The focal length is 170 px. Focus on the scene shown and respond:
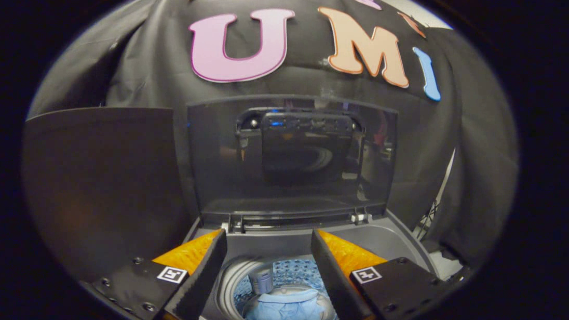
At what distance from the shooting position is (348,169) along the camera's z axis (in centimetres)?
26.8

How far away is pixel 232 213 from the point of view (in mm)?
271

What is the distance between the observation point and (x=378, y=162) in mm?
271

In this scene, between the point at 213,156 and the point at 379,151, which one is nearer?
the point at 213,156

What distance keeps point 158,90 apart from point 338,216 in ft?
1.973

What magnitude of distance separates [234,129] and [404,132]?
0.551 meters

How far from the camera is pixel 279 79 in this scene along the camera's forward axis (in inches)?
15.25

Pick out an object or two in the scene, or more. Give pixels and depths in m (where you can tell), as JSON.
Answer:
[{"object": "top-loading washing machine", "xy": [395, 239], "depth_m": 0.211}, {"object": "drum", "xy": [229, 291]}, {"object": "dark flat panel", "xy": [104, 182]}]

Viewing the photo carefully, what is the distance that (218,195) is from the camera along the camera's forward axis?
260 mm

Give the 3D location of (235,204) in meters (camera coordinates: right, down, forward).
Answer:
(-0.082, 0.087, 0.269)

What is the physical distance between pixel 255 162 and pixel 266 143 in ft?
0.124

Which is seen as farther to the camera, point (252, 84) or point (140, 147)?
point (252, 84)

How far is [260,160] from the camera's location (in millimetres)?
250

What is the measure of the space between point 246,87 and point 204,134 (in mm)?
237

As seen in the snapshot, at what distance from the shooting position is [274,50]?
1.152 ft

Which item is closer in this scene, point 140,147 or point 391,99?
point 140,147

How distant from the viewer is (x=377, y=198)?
0.292 meters

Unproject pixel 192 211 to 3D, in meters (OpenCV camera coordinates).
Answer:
(-0.165, 0.105, 0.263)
